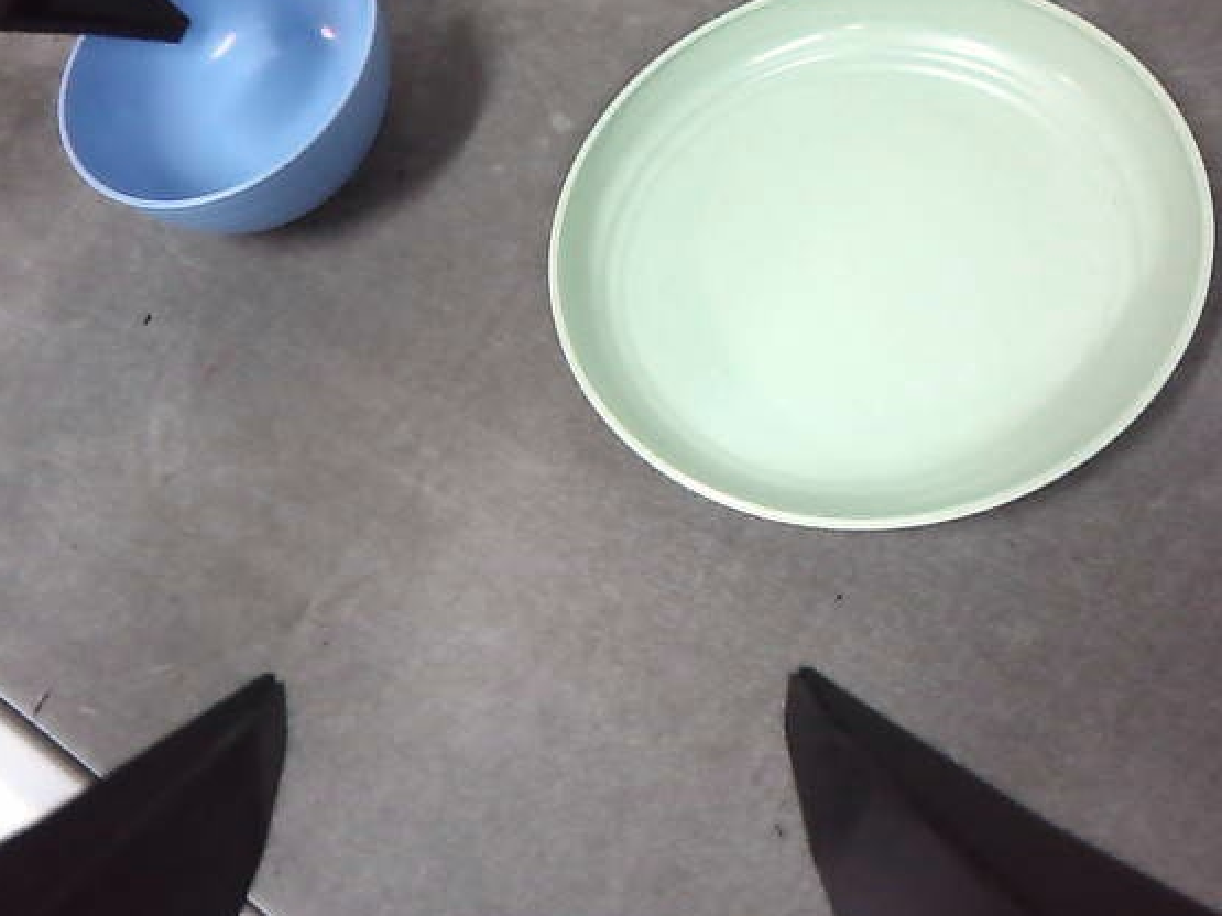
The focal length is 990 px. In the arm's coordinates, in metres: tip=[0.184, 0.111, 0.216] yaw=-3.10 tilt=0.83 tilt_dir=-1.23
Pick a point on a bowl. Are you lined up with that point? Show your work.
Bowl: pixel (232, 106)
Spot straight below the gripper: (737, 821)
Gap right in the picture ≈ -0.192 m
Gap up in the picture ≈ 0.293 m
Picture right, in the arm's axes = (cos(yaw), sin(yaw)) = (cos(-3.10), sin(-3.10)) = (-0.999, -0.042)
Picture up, in the arm's axes = (-sin(yaw), cos(yaw)) = (0.042, -0.999)
Move = gap right * picture right + gap up * picture up = -0.192 * (-0.999, -0.042) + 0.293 * (0.042, -0.999) = (0.204, -0.285) m
Target = tip + move = (0.184, 0.111) + (0.204, -0.285) = (0.388, -0.174) m
Length of the move = sqrt(0.204^2 + (-0.285)^2) = 0.350 m
Lined up (within 0.02 m)? 0.350 >= 0.02, so no
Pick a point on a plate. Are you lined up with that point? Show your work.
Plate: pixel (881, 238)
Spot straight below the gripper: (737, 821)
Gap right in the picture ≈ 0.063 m
Gap up in the picture ≈ 0.186 m
Picture right, in the arm's axes = (cos(yaw), sin(yaw)) = (cos(-3.10), sin(-3.10)) = (-0.999, -0.042)
Picture up, in the arm's axes = (-sin(yaw), cos(yaw)) = (0.042, -0.999)
Move = gap right * picture right + gap up * picture up = 0.063 * (-0.999, -0.042) + 0.186 * (0.042, -0.999) = (-0.055, -0.188) m
Target = tip + move = (0.184, 0.111) + (-0.055, -0.188) = (0.129, -0.077) m
Length of the move = sqrt((-0.055)^2 + (-0.188)^2) = 0.196 m
Lined up (within 0.02 m)? 0.196 >= 0.02, so no
